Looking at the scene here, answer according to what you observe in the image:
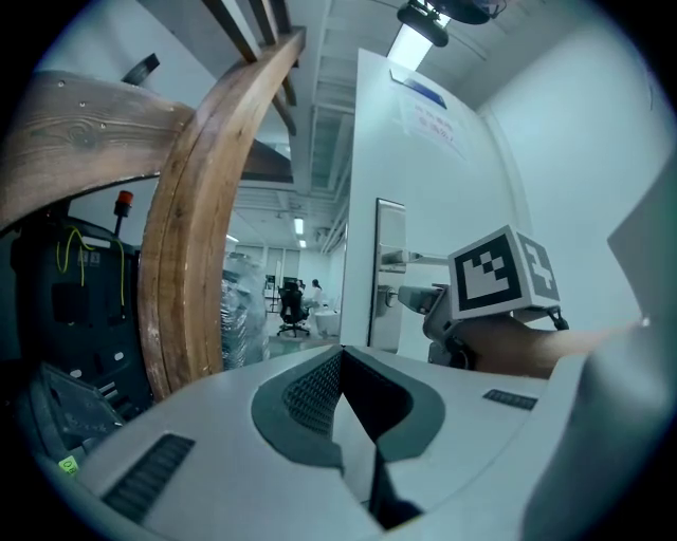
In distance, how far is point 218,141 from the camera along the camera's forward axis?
24.6 centimetres

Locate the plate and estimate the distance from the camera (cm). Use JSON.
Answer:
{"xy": [388, 275], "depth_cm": 29.8}

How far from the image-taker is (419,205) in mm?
340

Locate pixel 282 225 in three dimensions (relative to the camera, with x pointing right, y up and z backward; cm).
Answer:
(-126.6, 96.0, -335.9)

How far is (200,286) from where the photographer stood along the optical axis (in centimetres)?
28.0

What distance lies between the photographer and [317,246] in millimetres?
3487

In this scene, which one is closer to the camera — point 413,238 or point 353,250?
point 353,250

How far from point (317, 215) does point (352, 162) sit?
3.212 m

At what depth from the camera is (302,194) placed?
2539 millimetres

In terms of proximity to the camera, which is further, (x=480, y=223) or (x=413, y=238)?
(x=480, y=223)

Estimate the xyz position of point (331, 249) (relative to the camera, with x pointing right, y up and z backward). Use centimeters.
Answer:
(-18.5, 40.9, -340.9)

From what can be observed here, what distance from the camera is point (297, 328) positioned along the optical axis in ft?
10.469

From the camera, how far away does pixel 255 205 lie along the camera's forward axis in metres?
2.982

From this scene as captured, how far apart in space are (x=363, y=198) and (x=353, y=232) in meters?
0.077

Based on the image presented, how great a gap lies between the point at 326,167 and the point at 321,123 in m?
0.785

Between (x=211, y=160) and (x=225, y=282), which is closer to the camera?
(x=211, y=160)

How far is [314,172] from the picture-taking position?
7.227 ft

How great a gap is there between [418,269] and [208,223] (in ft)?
1.554
